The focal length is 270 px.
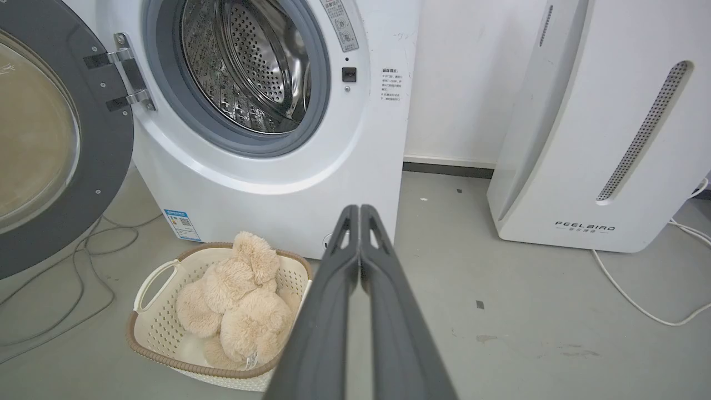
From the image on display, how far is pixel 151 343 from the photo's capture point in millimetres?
462

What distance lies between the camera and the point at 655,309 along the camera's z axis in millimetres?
594

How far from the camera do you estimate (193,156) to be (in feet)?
1.949

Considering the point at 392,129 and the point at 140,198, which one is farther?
the point at 140,198

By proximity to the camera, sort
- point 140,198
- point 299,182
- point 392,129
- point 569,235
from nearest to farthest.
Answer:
1. point 392,129
2. point 299,182
3. point 569,235
4. point 140,198

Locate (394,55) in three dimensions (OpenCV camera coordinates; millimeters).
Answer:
(57, -199, 383)

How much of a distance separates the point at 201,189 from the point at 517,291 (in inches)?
31.18

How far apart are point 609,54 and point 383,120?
16.25 inches

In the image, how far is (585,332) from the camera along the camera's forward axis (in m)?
0.568

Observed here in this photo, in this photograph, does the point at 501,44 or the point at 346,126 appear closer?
the point at 346,126

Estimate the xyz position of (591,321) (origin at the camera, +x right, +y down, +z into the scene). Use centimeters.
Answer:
(52.9, 27.8, 58.6)

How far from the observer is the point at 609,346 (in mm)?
541

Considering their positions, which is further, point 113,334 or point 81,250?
point 81,250

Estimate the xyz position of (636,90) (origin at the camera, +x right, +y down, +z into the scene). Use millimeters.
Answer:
(514, -194, 473)

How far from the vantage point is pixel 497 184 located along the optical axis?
0.807 metres

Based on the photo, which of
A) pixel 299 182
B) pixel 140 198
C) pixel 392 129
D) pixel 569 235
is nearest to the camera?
pixel 392 129

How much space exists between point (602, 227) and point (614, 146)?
0.246 m

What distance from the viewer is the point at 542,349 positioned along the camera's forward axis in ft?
1.790

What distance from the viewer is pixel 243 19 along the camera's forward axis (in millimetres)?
704

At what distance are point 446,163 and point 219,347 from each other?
0.890m

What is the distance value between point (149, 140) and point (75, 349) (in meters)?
0.482

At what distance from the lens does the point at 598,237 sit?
69.4 centimetres

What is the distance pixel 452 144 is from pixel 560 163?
16.25 inches
